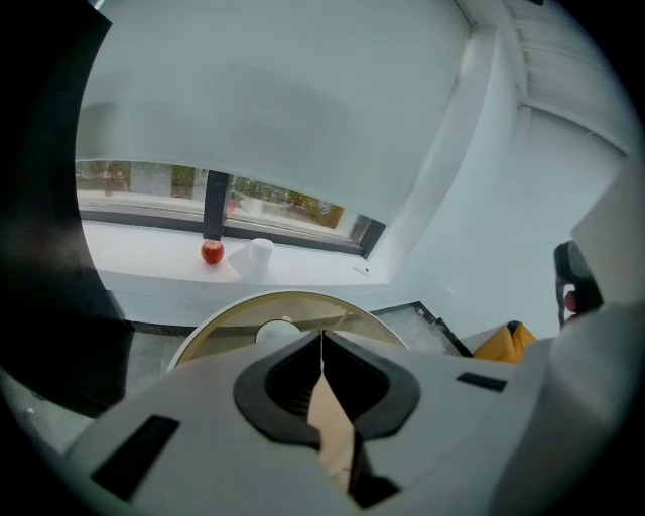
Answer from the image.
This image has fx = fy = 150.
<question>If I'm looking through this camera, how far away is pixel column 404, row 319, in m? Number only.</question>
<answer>1.480</answer>
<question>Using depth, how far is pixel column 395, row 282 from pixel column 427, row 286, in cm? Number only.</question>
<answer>77.3</answer>
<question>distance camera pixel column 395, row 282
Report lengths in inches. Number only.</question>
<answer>37.0</answer>
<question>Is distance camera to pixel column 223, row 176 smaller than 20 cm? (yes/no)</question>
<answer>no</answer>
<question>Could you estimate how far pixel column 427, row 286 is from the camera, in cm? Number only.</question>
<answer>139.4</answer>
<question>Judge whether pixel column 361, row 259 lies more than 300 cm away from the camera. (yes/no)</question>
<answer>no</answer>
